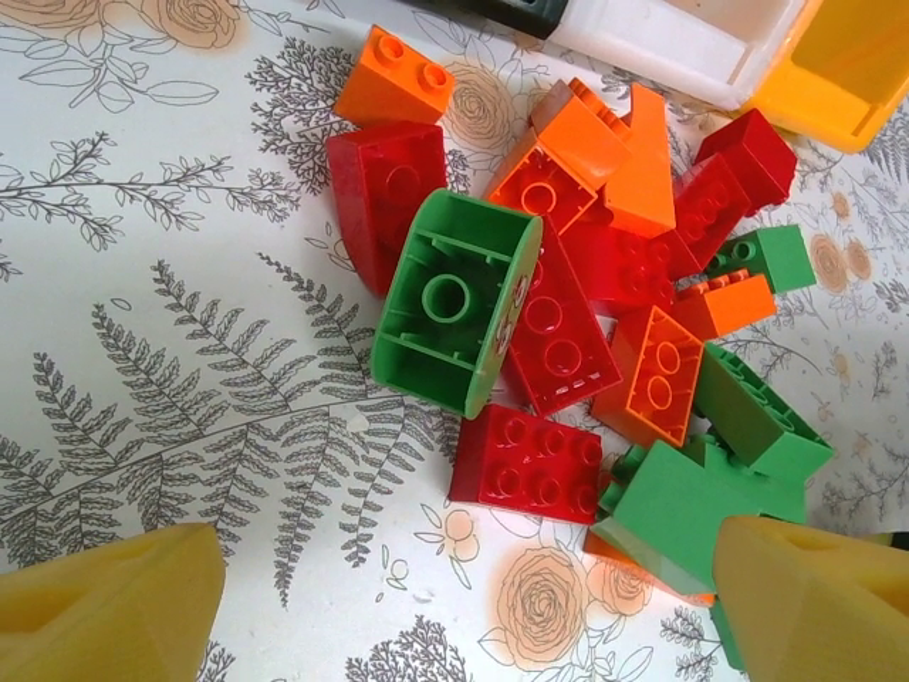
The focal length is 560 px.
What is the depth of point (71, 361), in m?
0.142
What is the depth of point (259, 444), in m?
0.160
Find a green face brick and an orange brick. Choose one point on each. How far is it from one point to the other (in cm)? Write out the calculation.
Green face brick: at (472, 249), depth ≈ 14.9 cm
Orange brick: at (392, 85), depth ≈ 17.7 cm
Offset in the image plane ≈ 6.2 cm
Depth offset = 17.7 - 14.9 = 2.8 cm
Total distance = √(offset in the image plane² + depth offset²) = √(6.2² + 2.8²) = 6.8 cm
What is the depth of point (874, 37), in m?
0.328
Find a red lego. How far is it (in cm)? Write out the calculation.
Location: (521, 462)
Edges: (458, 449), (598, 474)
Apparent size = √((598 - 458)² + (474 - 449)²) = 142 px
Actual size ≈ 5.0 cm
Distance from the camera = focal length · actual size / apparent size = 560 · 5.0 / 142 = 19.7 cm
